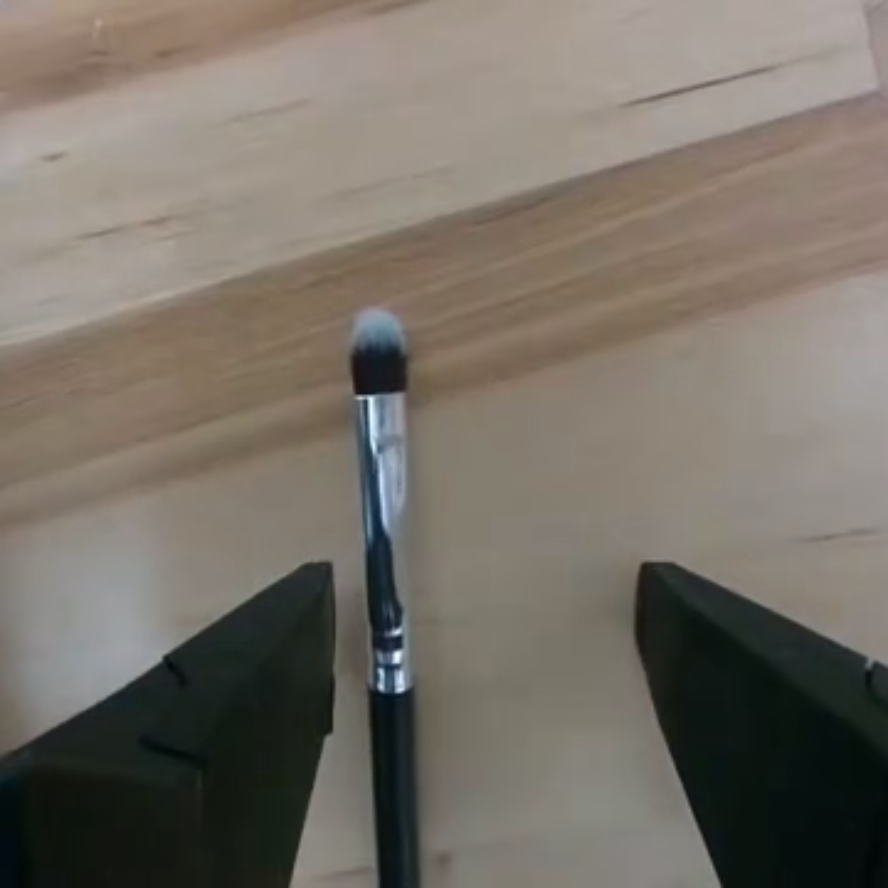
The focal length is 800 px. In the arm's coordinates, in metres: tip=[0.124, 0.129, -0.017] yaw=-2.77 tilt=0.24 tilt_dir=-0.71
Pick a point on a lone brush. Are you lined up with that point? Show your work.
Lone brush: at (381, 534)
Going straight down, the gripper lands at: (494, 576)
Error right in the picture ≈ -0.017 m
Error up in the picture ≈ 0.007 m
Picture right, in the arm's axes = (cos(yaw), sin(yaw)) = (cos(-2.77), sin(-2.77)) = (-0.932, -0.363)
Picture up, in the arm's axes = (-sin(yaw), cos(yaw)) = (0.363, -0.932)
Move = error right × picture right + error up × picture up = -0.017 × (-0.932, -0.363) + 0.007 × (0.363, -0.932) = (0.018, 0.000) m
New position = tip + move = (0.124, 0.129) + (0.018, 0.000) = (0.142, 0.129) m
Length of the move = √(0.018² + 0.000²) = 0.018 m
Lined up (within 0.02 m)? 0.018 < 0.02, so yes
